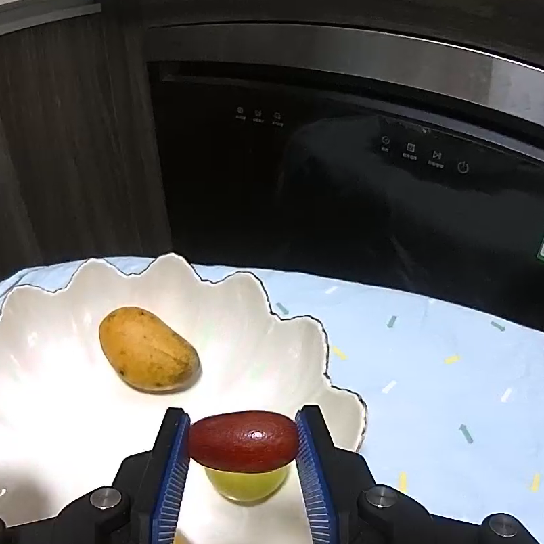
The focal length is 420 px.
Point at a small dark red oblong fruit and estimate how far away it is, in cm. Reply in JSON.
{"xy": [241, 440], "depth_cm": 10.6}
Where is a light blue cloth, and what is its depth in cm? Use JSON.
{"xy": [432, 369], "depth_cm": 29.4}
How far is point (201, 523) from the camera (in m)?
0.22
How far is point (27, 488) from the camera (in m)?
0.23
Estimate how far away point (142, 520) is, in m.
0.07
